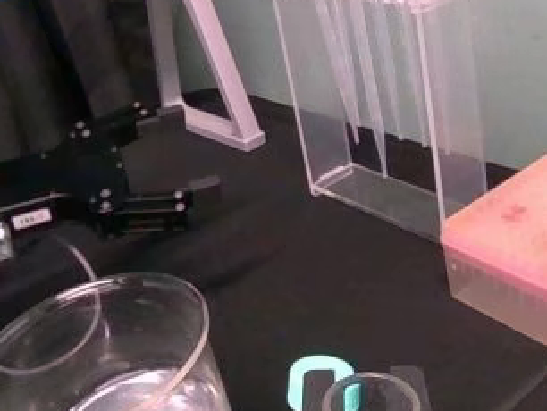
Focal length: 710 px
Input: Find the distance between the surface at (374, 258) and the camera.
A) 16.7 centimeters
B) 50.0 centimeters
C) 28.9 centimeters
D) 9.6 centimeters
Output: B)
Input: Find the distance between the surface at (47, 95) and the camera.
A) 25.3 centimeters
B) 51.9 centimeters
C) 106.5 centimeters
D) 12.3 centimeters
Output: C)
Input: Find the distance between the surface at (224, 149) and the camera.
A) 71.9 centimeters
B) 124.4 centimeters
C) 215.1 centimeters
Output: A)
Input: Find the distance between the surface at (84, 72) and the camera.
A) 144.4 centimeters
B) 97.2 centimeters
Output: B)
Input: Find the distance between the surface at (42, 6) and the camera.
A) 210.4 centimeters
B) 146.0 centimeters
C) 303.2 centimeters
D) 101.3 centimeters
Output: D)
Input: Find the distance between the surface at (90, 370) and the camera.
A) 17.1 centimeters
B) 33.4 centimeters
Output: B)
